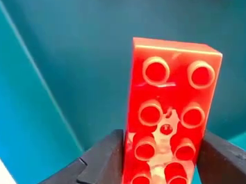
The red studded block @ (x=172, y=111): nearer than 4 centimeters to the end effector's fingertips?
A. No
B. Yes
B. Yes
